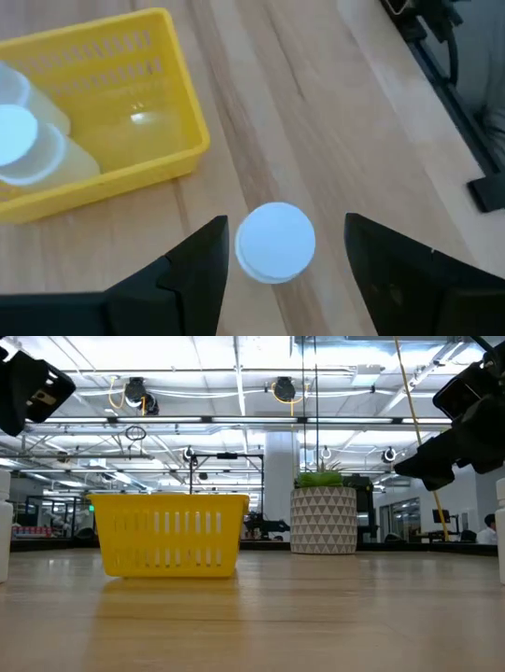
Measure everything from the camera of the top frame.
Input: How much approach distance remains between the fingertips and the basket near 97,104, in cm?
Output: 14.1 centimeters
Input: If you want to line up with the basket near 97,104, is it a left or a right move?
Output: left
